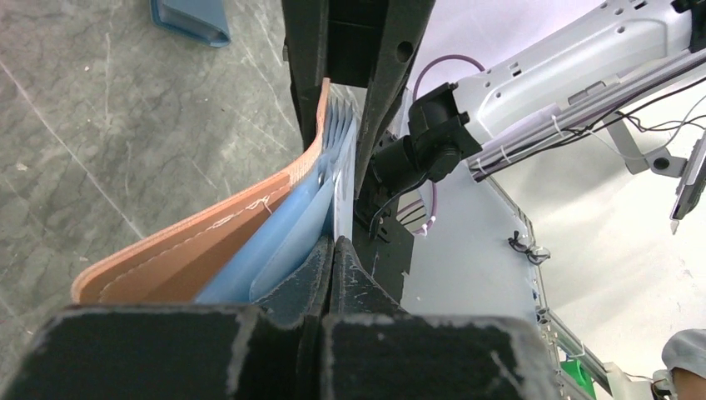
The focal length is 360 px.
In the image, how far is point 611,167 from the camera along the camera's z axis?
955mm

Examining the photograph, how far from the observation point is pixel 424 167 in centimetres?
43.1

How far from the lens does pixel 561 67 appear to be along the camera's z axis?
340 millimetres

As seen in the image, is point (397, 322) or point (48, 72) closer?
point (397, 322)

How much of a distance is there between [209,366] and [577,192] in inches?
46.93

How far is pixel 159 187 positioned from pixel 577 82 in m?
0.389

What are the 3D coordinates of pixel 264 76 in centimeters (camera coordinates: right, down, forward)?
(-10.4, -15.0, 42.7)

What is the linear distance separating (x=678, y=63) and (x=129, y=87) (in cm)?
77.7

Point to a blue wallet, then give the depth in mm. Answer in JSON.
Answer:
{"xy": [190, 20], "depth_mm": 353}

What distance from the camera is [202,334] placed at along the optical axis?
0.033m

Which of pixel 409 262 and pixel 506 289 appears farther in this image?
pixel 506 289

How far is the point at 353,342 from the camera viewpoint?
0.032 meters

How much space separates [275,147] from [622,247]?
1248 mm

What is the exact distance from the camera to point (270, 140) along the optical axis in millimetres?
387

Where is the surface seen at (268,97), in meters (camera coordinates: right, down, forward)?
(-0.097, -0.122, 0.416)

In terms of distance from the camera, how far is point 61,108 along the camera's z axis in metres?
0.253

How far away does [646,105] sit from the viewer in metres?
0.632

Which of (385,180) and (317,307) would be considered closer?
(317,307)
